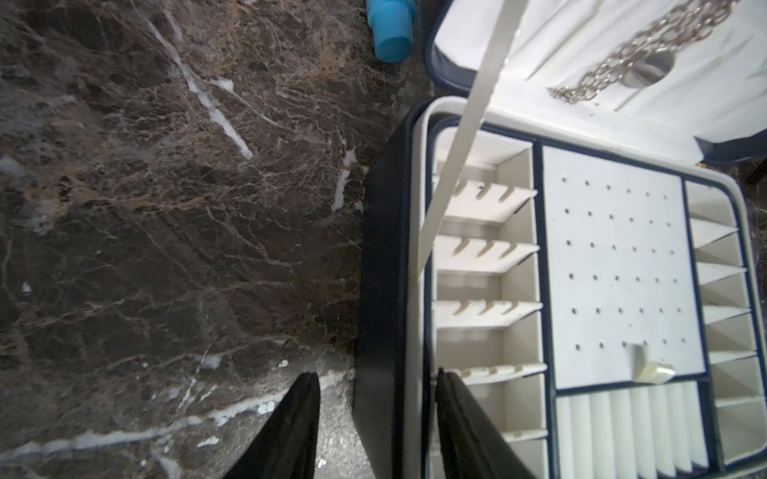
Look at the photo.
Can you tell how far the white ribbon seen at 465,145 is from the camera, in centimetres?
About 7.9 cm.
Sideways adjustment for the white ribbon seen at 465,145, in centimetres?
2.6 cm to the right.
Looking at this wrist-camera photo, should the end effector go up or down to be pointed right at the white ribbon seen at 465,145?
Up.
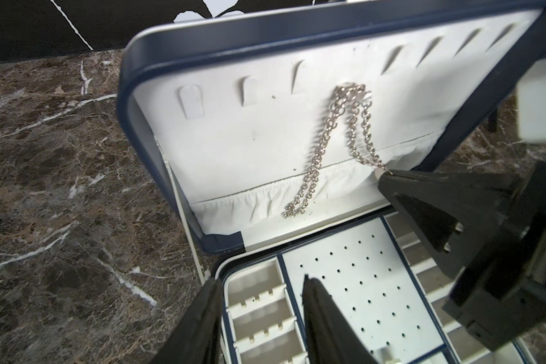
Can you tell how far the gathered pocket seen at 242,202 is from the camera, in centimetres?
About 17.0 cm.
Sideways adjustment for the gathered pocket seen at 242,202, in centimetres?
1.5 cm to the left.
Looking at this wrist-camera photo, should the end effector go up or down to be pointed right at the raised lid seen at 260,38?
Up.
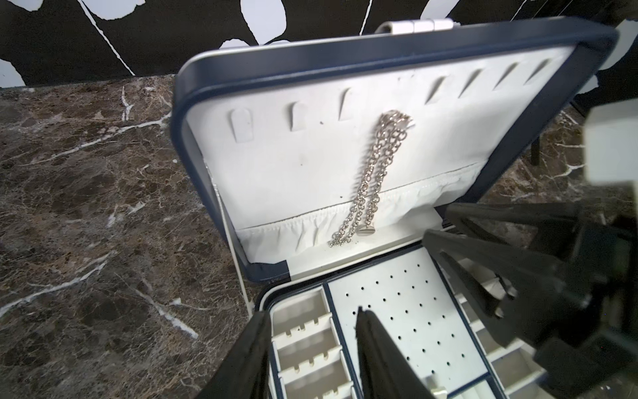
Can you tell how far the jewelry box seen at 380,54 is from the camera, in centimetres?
About 9.6 cm.
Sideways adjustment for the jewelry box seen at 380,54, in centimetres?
2.9 cm to the right.
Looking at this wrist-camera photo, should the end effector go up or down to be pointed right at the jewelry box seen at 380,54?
Up.
